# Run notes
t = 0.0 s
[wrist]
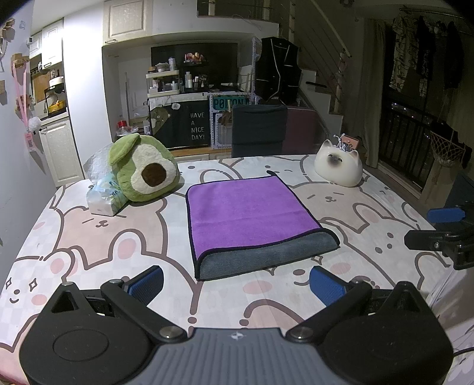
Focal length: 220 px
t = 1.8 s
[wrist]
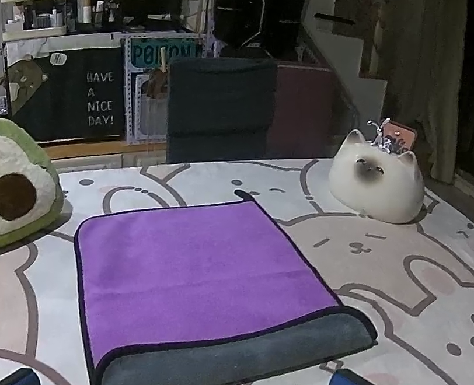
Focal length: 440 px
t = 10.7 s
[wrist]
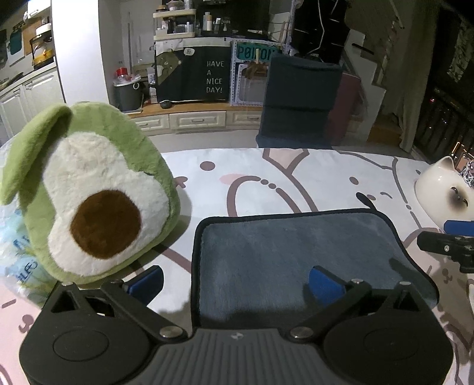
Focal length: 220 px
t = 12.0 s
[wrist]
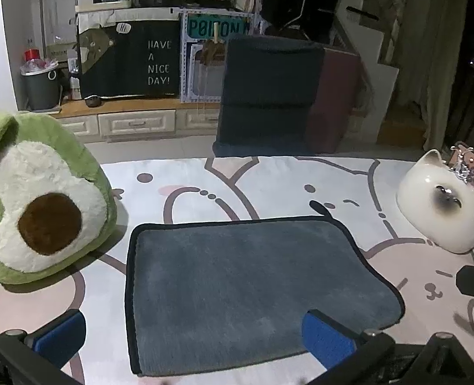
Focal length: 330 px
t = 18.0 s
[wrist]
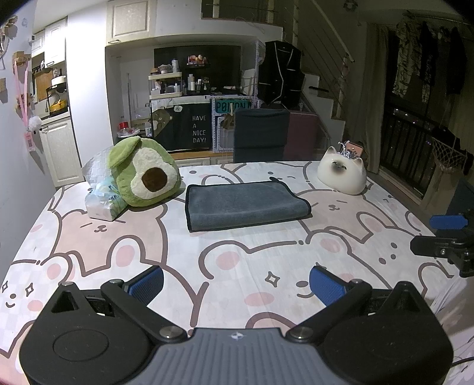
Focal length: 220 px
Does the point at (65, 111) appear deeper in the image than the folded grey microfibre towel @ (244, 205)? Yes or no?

Yes

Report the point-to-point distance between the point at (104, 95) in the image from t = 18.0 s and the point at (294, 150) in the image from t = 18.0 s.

Approximately 195.4 cm

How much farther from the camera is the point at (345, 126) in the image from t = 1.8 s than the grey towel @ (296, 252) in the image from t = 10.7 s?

244.8 cm

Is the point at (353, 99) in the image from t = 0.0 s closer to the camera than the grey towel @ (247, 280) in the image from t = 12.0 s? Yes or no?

No

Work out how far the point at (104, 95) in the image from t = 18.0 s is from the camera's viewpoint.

Approximately 159.3 cm

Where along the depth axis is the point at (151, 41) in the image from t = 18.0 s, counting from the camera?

Approximately 151.4 cm

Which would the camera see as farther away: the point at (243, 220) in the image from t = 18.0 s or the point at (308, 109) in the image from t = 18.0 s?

The point at (308, 109) in the image from t = 18.0 s

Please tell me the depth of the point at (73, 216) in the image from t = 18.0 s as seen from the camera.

Approximately 50.5 cm

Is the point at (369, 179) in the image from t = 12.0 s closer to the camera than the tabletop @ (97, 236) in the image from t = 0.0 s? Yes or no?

No

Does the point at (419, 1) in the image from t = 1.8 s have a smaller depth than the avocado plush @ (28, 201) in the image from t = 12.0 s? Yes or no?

No

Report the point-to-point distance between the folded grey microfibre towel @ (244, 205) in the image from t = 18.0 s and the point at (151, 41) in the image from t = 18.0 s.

Approximately 208.7 cm

